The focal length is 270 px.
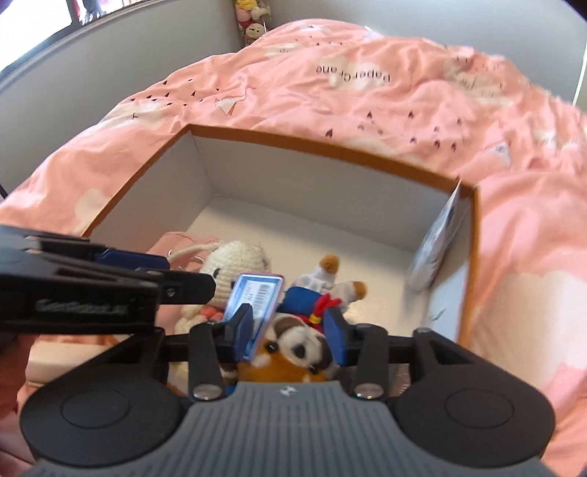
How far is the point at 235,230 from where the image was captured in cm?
32.7

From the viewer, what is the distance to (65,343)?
8.71 inches

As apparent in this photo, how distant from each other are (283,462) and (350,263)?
0.258 m

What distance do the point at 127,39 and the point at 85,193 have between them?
147.7 cm

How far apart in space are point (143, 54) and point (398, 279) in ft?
5.914

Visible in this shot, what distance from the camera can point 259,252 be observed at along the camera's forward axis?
22.6 cm

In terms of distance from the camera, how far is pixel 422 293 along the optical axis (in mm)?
251

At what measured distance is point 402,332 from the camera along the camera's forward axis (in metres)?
0.233

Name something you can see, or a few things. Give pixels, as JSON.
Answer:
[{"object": "sailor suit", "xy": [299, 300]}]

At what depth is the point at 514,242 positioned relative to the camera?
0.208 meters

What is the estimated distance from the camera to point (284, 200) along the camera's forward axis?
0.312 metres

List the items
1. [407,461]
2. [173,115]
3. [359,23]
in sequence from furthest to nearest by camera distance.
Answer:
[359,23] → [173,115] → [407,461]

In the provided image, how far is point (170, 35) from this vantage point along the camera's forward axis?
49.53 inches

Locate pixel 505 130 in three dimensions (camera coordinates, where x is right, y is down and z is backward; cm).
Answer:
(43.0, -23.2, -38.1)

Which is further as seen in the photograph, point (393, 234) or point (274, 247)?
point (274, 247)

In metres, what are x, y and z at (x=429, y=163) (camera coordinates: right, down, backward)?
(0.190, -0.112, -0.324)

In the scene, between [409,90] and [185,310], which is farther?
[409,90]

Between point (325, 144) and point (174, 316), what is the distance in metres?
0.203
